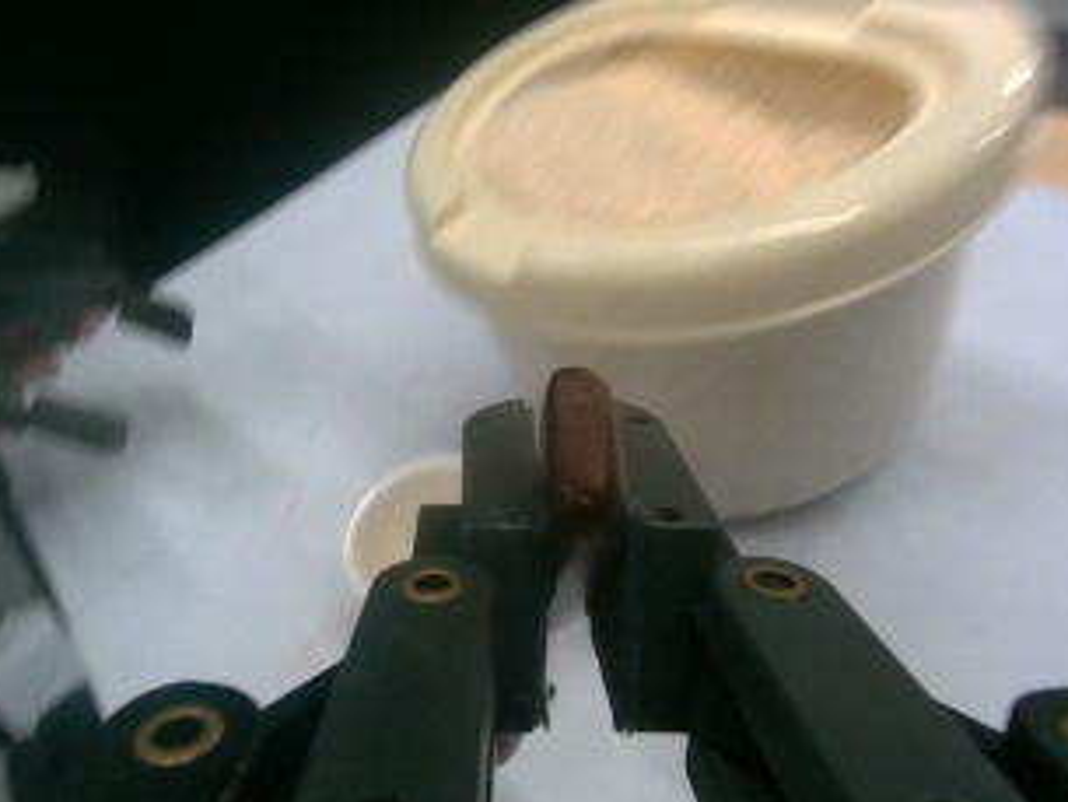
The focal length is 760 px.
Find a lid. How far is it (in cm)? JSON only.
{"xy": [705, 162], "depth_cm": 25.3}
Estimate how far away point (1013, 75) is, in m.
0.205
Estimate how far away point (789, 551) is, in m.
0.292
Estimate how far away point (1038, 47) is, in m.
0.212
